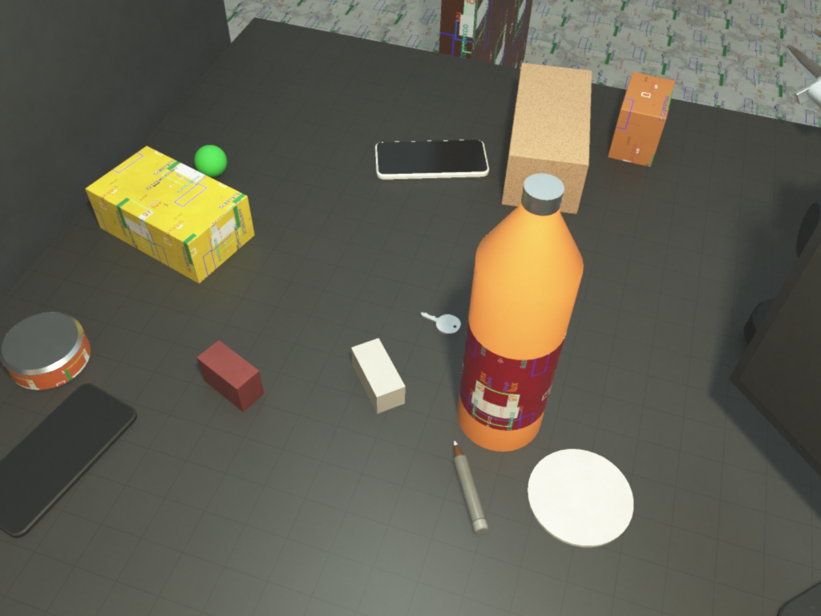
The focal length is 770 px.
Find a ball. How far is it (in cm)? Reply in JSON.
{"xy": [210, 160], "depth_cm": 101.4}
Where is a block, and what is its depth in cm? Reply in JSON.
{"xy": [231, 375], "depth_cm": 78.3}
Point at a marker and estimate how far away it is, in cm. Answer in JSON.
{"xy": [469, 491], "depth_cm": 73.6}
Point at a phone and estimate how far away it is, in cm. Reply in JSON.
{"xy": [58, 455], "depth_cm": 75.8}
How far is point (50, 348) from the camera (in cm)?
80.9
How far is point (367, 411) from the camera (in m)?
0.81
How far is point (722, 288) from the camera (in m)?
0.93
